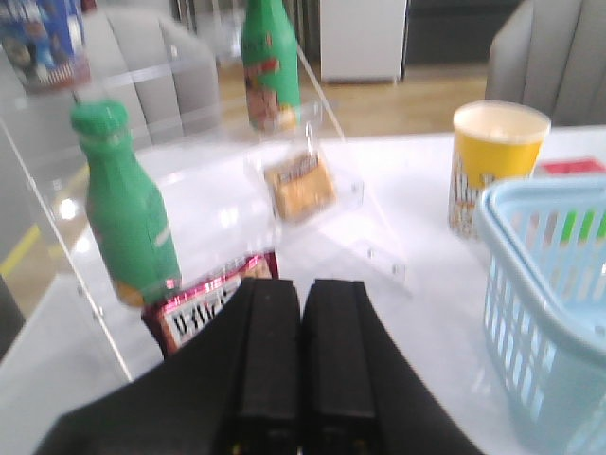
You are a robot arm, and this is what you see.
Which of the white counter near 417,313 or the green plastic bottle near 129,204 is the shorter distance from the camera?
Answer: green plastic bottle
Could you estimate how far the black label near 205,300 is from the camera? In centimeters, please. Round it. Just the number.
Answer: 44
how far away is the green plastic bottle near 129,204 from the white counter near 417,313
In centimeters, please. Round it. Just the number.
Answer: 37
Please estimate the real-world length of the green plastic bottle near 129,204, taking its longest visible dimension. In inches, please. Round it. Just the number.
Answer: 8
